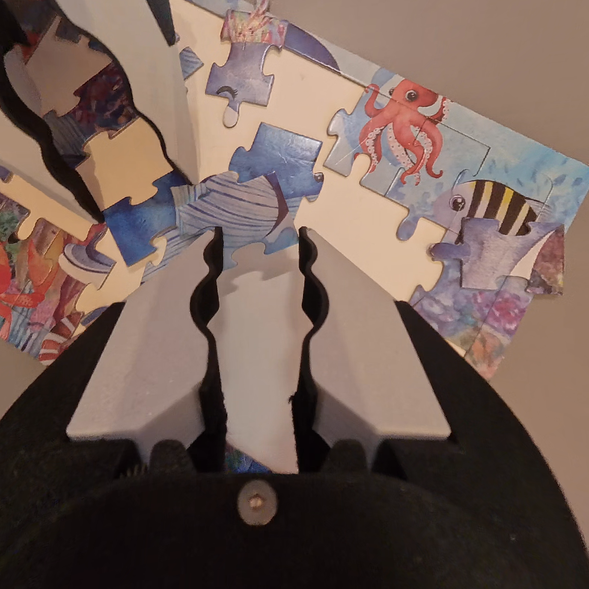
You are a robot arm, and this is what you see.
The point at <486, 87> sits 177 mm from the camera.
The point at <207, 402> sits 72 mm from the camera.
The point at <557, 88> sits 178 mm from the camera.
The point at <369, 335> sits 86 mm from the camera.
The point at <580, 406> sits 177 mm from the camera.
The point at <307, 454> sits 170 mm from the camera.
